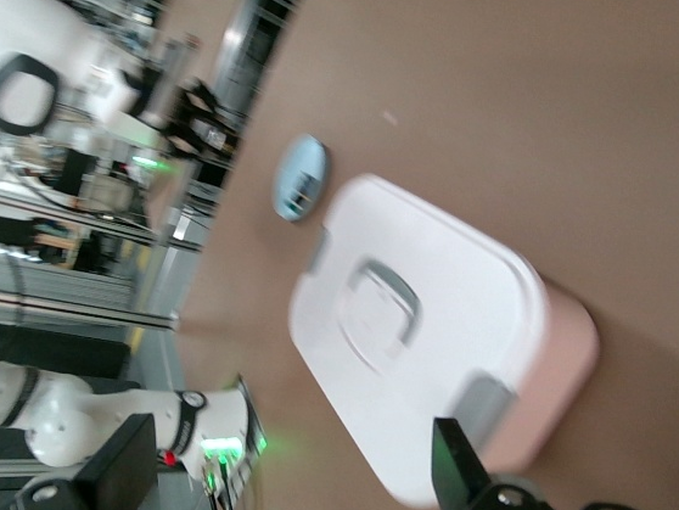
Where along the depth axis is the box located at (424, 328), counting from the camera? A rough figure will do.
43 centimeters, roughly.
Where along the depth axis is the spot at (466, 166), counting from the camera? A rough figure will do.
64 centimeters, roughly.
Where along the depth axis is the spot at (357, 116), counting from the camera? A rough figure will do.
91 centimeters, roughly.
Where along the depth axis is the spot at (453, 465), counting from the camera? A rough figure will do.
12 centimeters, roughly.
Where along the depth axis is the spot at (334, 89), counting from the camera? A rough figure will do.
101 centimeters, roughly.
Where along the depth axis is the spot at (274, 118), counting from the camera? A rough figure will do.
125 centimeters, roughly.
